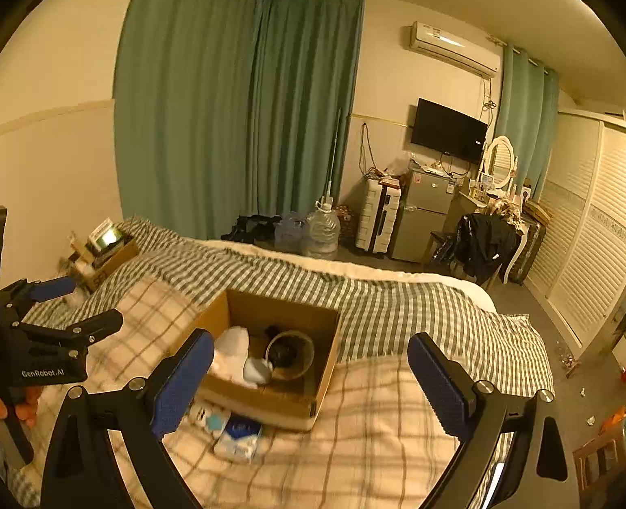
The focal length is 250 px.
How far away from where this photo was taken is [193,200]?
147.4 centimetres

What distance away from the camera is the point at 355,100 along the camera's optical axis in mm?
1904

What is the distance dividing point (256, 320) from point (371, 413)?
266 millimetres

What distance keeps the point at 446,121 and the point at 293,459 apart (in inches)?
95.27

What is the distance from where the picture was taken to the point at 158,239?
706 mm

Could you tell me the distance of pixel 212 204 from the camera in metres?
1.771

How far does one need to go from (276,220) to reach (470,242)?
1.781m

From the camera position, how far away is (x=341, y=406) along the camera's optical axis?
1.098ft

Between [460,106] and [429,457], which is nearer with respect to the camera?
[429,457]

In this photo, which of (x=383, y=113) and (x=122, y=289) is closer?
(x=122, y=289)

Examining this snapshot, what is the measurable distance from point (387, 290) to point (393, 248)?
61.43 inches

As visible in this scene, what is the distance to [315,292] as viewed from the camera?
59.5cm

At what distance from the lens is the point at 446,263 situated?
4.364ft

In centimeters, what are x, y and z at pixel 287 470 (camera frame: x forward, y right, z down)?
(22.2, -3.1, 26.5)

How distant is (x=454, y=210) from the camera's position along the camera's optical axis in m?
1.934

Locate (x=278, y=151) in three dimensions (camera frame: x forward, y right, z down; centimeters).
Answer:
(222.0, -32.4, -96.9)

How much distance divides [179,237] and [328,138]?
179.6 centimetres

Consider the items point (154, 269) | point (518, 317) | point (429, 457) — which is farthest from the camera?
point (518, 317)

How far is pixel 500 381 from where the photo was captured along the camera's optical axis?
1.206 ft

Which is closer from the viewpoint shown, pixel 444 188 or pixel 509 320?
pixel 509 320

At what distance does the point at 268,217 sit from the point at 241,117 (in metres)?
1.030

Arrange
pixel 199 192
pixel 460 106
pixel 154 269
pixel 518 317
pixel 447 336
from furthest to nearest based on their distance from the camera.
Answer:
pixel 460 106
pixel 199 192
pixel 518 317
pixel 154 269
pixel 447 336

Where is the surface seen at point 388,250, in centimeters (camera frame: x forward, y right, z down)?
(210.6, 65.0, -4.1)
